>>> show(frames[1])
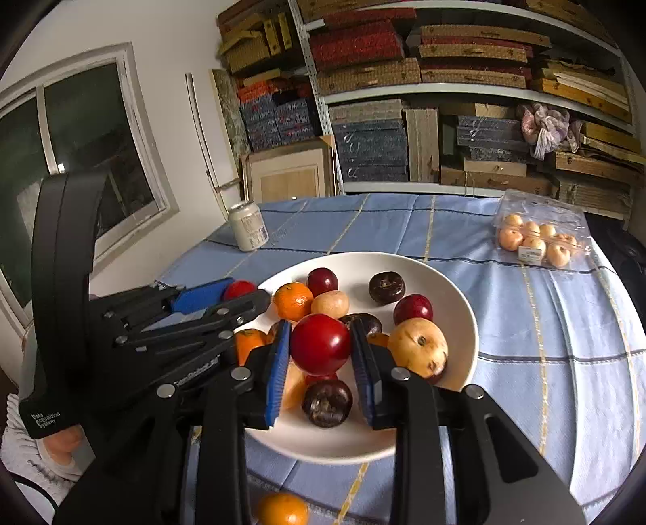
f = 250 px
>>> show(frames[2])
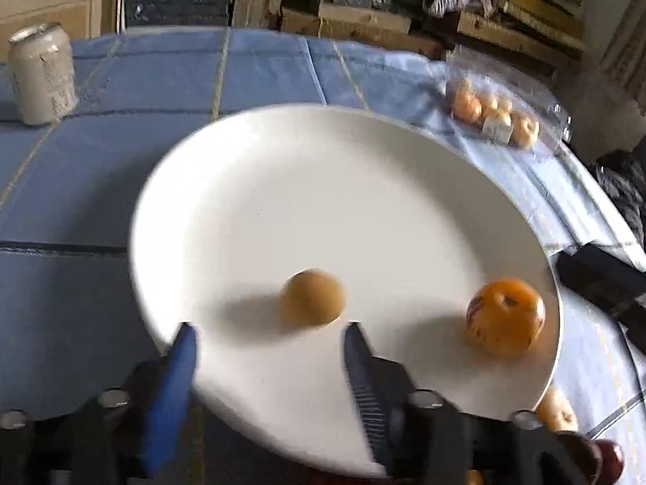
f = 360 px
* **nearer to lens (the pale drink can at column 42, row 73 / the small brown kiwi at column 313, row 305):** small brown kiwi
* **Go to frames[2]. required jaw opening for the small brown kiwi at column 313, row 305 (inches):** 1.2
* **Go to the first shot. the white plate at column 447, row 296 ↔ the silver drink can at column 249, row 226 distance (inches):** 14.1
